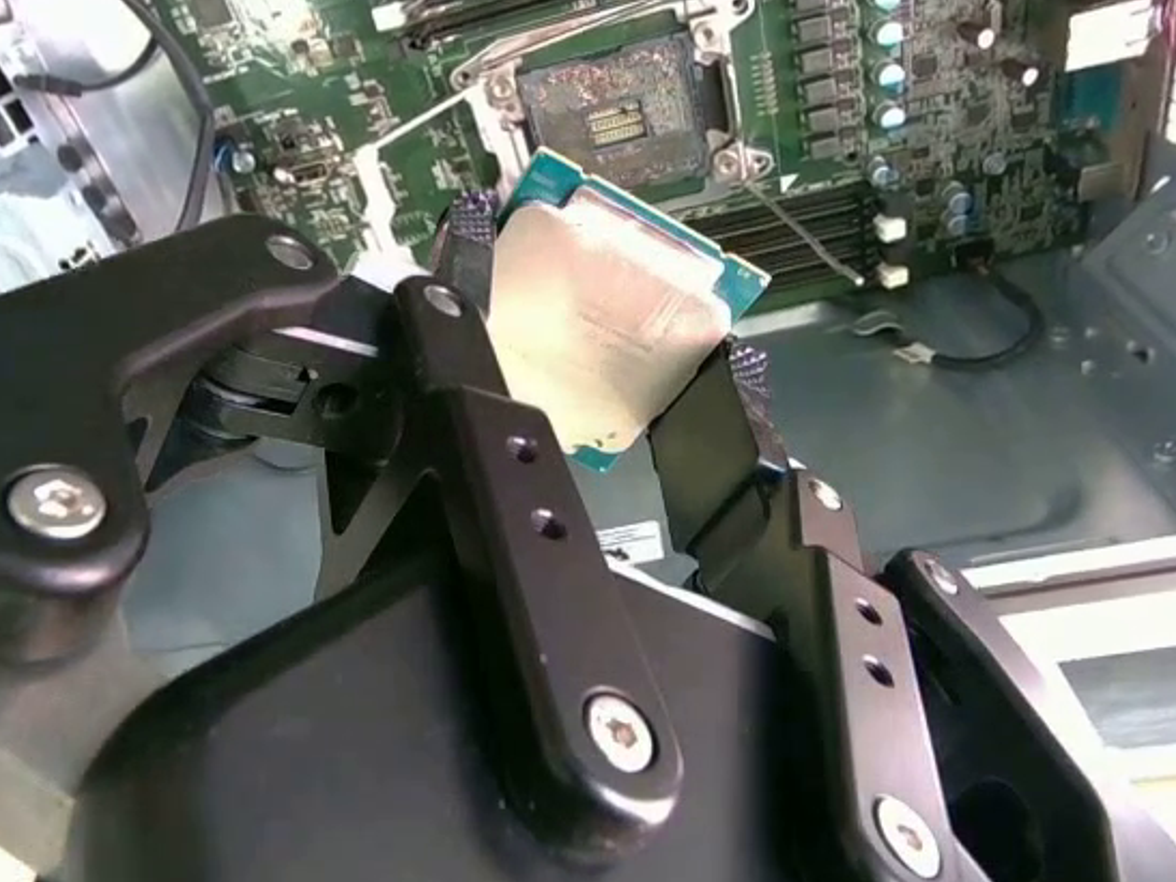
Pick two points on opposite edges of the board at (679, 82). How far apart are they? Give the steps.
True size ≈ 30.4 cm
Edge pixels: (209, 82), (1119, 82)
Size in pixels = 1119 - 209 = 910 px
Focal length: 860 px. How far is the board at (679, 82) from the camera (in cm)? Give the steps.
Distance = focal length × true size / size in pixels = 860 × 30.4 / 910 = 28.7 cm
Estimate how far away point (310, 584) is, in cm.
28.7
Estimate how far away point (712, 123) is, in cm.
29.7
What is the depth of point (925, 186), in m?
0.31
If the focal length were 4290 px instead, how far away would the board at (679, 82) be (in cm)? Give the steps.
Distance = focal length × true size / size in pixels = 4290 × 30.4 / 910 = 143.3 cm
